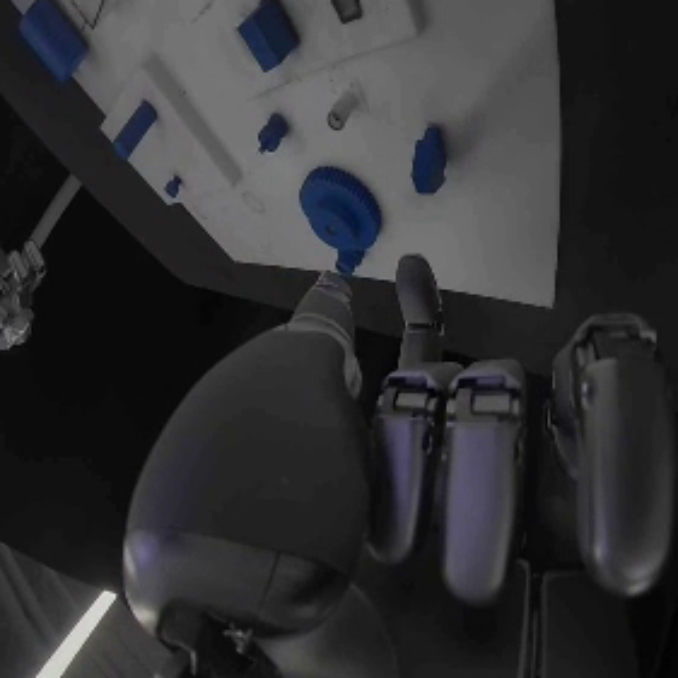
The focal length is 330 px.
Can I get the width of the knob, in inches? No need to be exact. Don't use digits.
two inches
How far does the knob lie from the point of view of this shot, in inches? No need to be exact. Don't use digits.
eight inches
